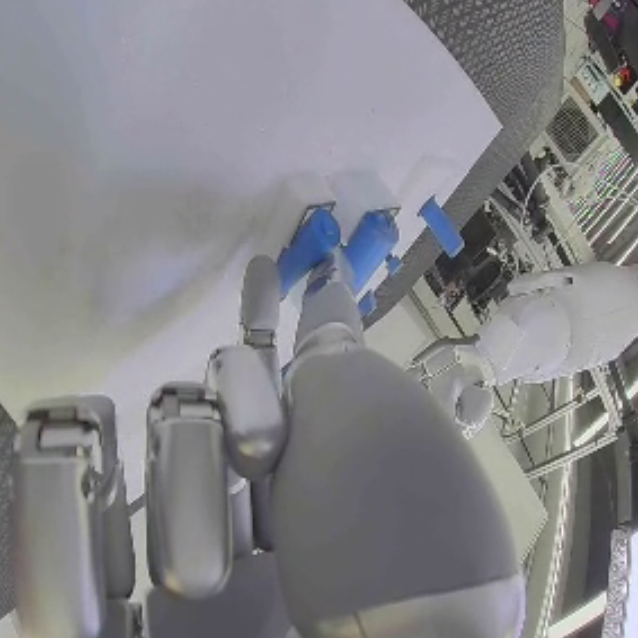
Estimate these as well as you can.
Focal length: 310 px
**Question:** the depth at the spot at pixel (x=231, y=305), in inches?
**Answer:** 5.9 inches

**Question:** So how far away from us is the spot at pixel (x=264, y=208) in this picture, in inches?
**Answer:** 4.5 inches

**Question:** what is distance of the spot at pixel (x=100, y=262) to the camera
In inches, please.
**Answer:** 3.0 inches

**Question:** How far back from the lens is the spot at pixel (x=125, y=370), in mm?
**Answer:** 119 millimetres

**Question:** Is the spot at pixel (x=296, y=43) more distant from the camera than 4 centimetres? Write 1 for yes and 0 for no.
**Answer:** 1

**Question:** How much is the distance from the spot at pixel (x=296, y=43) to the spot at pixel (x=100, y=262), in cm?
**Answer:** 7.5 centimetres

